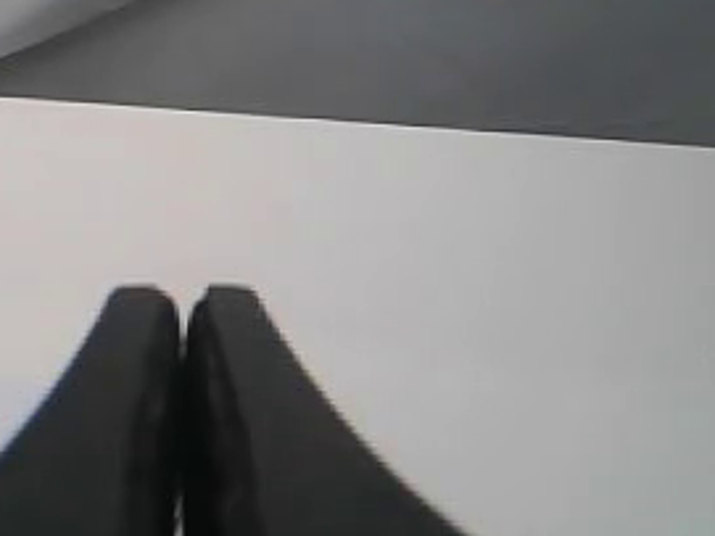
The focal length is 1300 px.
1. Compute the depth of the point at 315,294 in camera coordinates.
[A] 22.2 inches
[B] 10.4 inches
[A] 22.2 inches
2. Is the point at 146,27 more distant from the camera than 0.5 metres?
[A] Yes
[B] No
[A] Yes
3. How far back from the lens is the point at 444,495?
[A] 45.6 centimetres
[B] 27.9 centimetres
[A] 45.6 centimetres
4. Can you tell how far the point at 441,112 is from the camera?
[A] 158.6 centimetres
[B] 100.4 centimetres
[B] 100.4 centimetres
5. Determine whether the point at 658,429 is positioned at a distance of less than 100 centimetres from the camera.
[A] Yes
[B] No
[A] Yes
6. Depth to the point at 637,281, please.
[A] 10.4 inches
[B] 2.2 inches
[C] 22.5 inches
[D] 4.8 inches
[C] 22.5 inches
